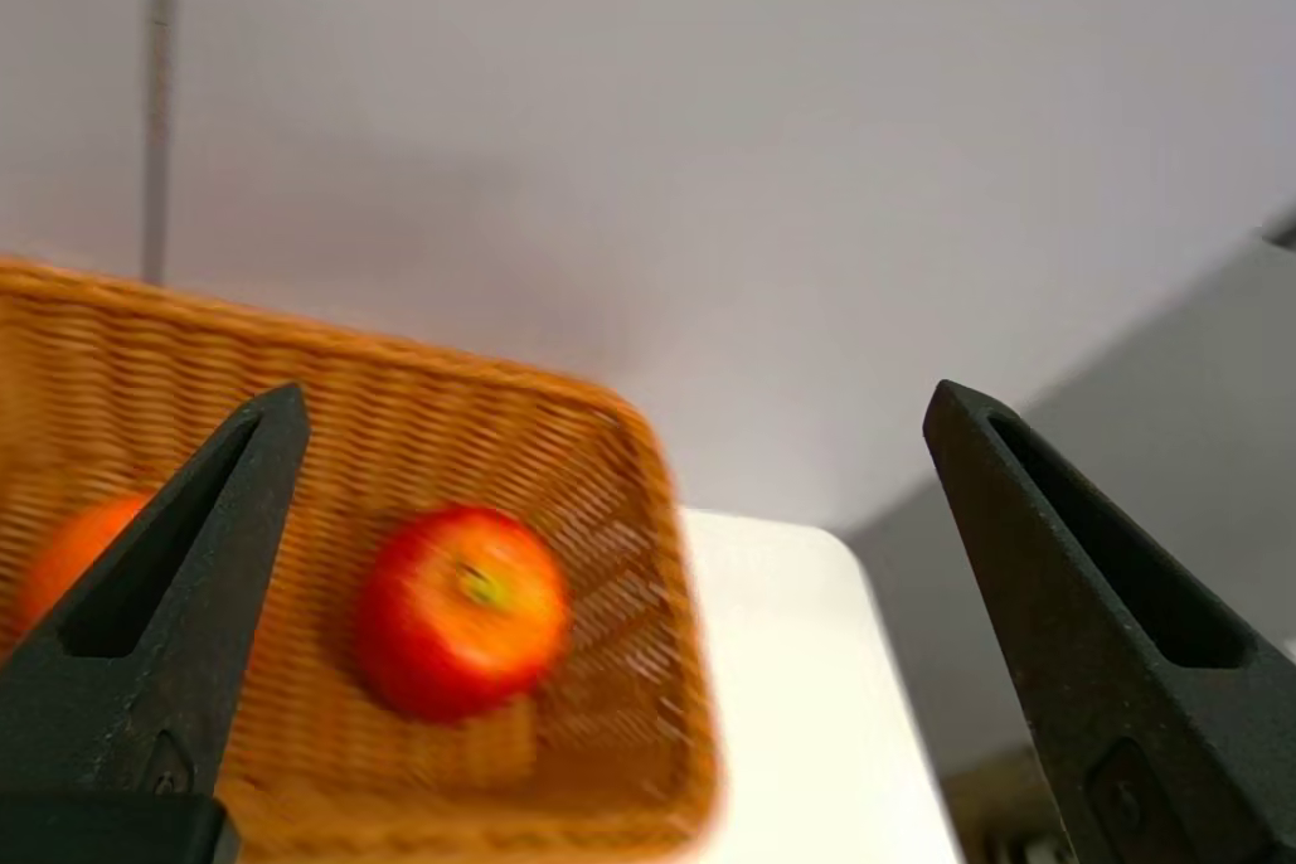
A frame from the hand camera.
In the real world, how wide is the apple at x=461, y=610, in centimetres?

7.7

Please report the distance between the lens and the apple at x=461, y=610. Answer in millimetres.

281

